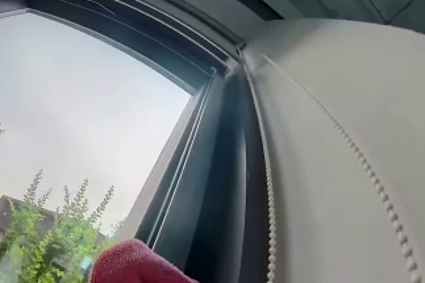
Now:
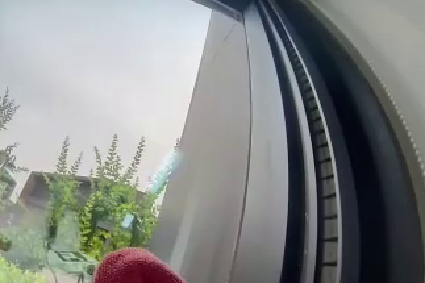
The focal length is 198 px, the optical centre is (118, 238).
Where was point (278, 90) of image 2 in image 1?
[168, 164]
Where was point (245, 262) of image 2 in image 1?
out of view
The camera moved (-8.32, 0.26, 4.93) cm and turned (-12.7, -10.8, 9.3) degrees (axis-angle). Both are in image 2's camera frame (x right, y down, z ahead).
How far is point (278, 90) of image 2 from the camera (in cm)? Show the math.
In image 1: (168, 164)
Lens distortion: too large to triangulate
Estimated depth ~ 14.3 cm
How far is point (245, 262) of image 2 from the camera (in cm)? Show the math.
In image 1: out of view, so can't triangulate
Estimated depth ~ 14.0 cm
